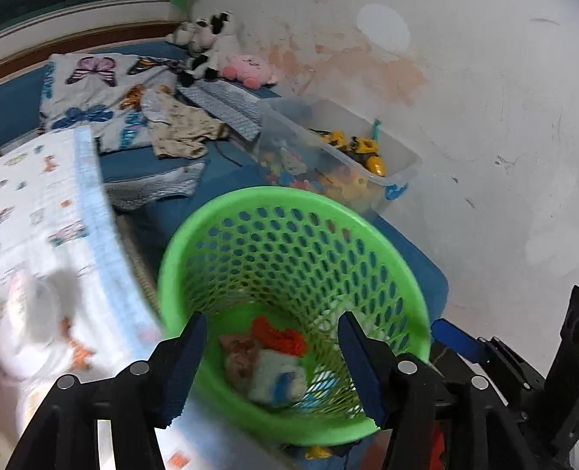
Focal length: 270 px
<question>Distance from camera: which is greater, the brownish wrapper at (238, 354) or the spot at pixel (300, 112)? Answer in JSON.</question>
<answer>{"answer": "spot at pixel (300, 112)"}</answer>
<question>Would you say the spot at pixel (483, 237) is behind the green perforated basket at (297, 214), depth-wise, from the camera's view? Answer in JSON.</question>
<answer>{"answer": true}</answer>
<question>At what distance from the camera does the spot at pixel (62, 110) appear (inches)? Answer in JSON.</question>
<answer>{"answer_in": 25.0}</answer>
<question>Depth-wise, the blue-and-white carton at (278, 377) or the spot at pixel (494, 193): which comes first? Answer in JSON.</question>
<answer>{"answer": "blue-and-white carton at (278, 377)"}</answer>
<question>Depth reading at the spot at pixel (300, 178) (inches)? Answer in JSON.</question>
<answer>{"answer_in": 28.5}</answer>
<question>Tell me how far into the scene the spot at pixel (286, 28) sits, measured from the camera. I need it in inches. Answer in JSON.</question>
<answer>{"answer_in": 32.6}</answer>
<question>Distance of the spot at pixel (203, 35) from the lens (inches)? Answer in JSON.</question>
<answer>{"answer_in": 34.7}</answer>
